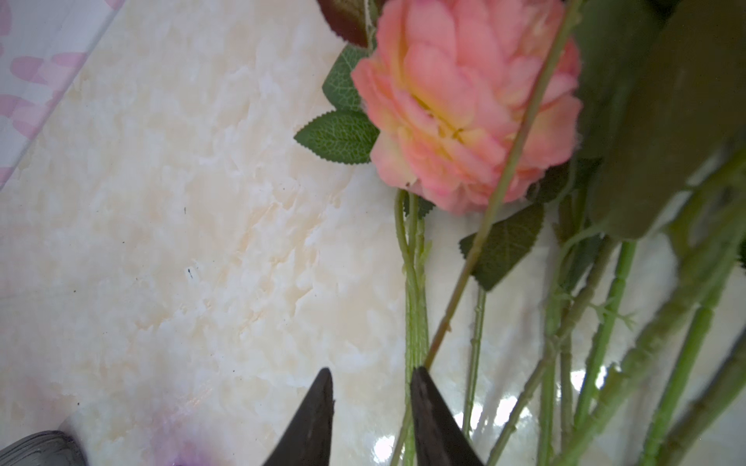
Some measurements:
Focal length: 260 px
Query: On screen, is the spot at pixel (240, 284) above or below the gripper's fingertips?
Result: Above.
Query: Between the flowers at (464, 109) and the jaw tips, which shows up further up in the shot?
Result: The flowers at (464, 109).
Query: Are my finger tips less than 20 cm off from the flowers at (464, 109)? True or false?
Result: True.
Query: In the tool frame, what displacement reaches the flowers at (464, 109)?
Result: Right: 2.7 cm; up: 8.4 cm; forward: 1.7 cm.
